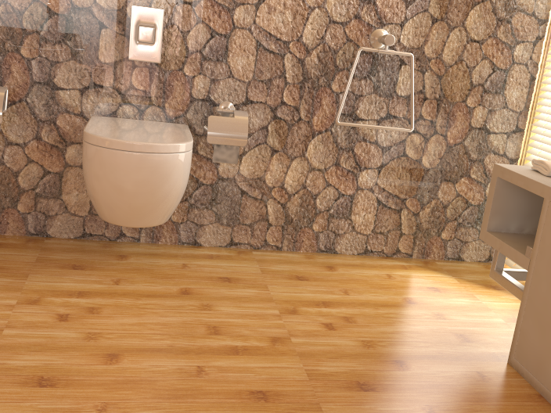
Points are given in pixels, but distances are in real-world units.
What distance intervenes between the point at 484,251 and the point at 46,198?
190 cm

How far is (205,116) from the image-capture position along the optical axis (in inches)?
108

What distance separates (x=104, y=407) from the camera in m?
1.65

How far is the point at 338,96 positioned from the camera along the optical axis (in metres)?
2.82

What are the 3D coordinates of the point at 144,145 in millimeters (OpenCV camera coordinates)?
(-419, -196, 2234)

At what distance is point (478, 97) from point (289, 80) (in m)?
0.82

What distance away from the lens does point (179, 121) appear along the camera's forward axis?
274 cm

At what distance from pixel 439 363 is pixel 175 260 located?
3.65 feet

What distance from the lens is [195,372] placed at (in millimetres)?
1857

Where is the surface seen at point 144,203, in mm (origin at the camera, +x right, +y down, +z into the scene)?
(-444, -9, 2363)

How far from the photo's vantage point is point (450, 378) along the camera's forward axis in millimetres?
1994

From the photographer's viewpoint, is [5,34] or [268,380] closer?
[268,380]

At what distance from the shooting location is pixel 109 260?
2620 millimetres

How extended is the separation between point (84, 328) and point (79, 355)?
17 centimetres

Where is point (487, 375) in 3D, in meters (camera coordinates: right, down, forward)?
(0.63, 0.50, 2.04)

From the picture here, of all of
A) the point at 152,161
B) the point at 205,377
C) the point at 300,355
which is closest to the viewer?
the point at 205,377

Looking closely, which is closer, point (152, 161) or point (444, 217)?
point (152, 161)

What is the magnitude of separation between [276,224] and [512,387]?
124cm

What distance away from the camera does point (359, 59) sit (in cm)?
280

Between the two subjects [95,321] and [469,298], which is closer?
[95,321]

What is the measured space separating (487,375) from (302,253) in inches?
43.4

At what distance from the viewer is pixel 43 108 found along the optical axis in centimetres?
264

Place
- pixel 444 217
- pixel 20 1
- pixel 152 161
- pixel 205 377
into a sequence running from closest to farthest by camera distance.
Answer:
pixel 205 377, pixel 152 161, pixel 20 1, pixel 444 217
